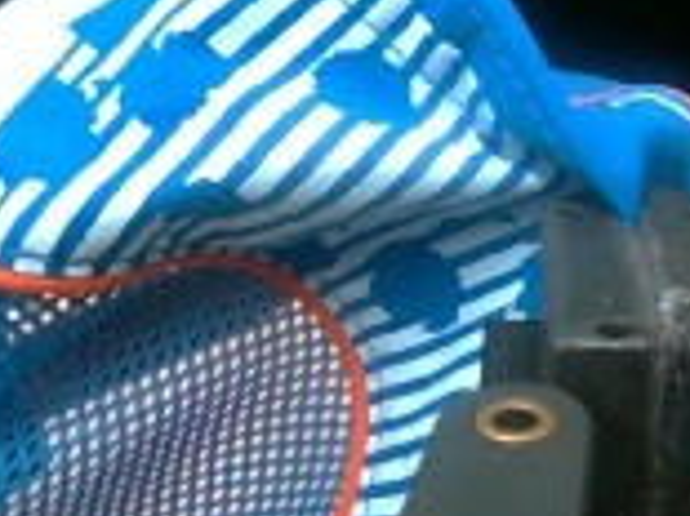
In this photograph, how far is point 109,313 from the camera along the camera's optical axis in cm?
11.1

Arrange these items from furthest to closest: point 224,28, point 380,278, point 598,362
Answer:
point 380,278 → point 224,28 → point 598,362

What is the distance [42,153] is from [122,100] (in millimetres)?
12

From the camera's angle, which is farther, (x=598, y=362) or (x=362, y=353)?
(x=362, y=353)

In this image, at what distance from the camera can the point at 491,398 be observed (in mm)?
78

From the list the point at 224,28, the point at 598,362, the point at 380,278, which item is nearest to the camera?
the point at 598,362

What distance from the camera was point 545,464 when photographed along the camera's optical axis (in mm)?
70

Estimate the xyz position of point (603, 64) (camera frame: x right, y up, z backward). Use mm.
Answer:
(414, 310, -1494)

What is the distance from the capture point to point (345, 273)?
0.415 ft

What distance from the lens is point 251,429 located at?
0.129 m

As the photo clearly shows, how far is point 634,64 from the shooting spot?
1.504m

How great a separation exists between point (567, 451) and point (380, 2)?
56 millimetres

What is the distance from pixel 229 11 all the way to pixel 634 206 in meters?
0.058

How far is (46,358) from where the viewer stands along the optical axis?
0.360 ft

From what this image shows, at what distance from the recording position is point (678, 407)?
0.268 feet

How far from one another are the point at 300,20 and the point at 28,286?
3.8 cm

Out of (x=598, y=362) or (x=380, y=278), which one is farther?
(x=380, y=278)

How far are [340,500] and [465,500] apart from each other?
0.068m

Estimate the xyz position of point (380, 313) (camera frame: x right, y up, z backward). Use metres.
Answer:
(0.005, -0.007, -0.129)

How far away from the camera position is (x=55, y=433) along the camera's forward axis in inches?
4.48

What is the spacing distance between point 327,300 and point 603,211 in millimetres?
38

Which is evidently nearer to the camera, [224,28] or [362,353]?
[224,28]

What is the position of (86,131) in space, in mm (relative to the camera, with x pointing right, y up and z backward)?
(-26, 13, -107)
